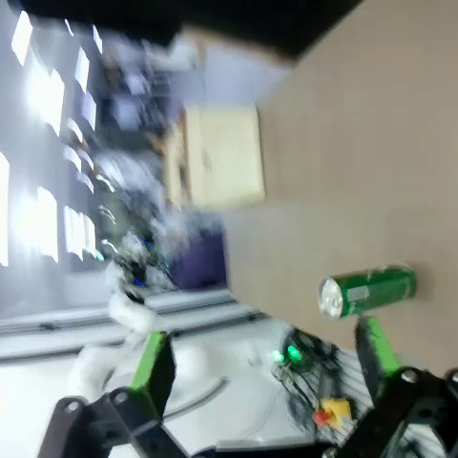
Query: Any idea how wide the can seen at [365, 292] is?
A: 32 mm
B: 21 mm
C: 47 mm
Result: C
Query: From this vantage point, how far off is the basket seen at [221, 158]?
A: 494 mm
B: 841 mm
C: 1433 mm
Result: B
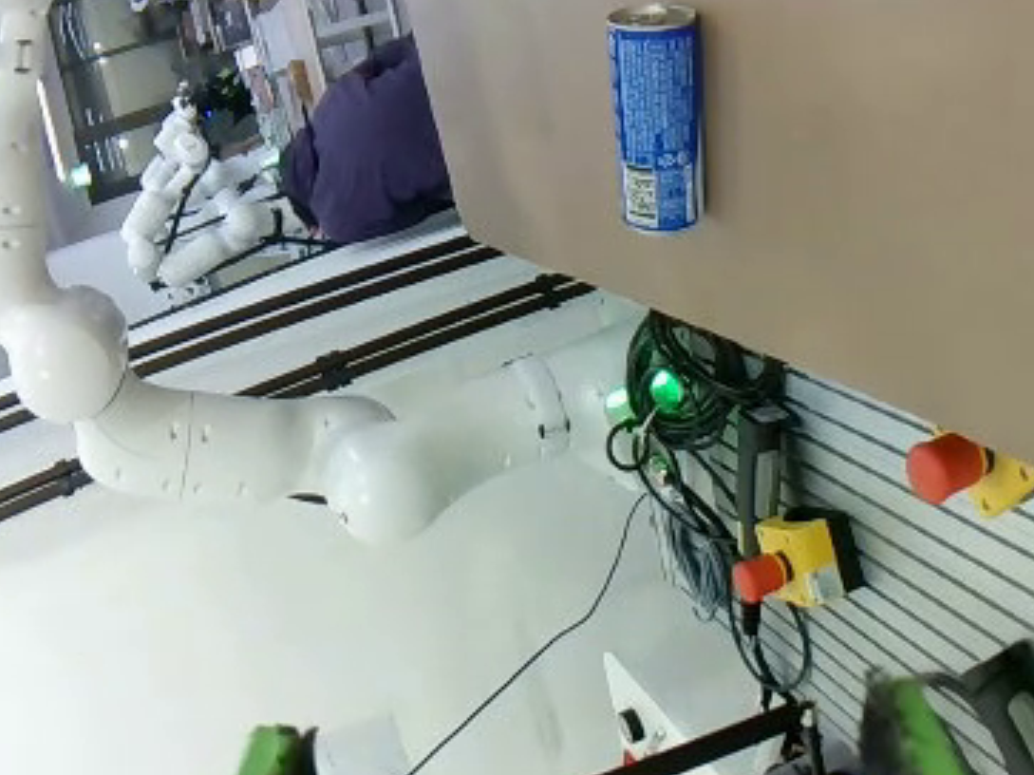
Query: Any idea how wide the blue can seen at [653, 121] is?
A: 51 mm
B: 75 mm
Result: A
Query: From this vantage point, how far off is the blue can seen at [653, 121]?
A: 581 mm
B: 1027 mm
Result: A
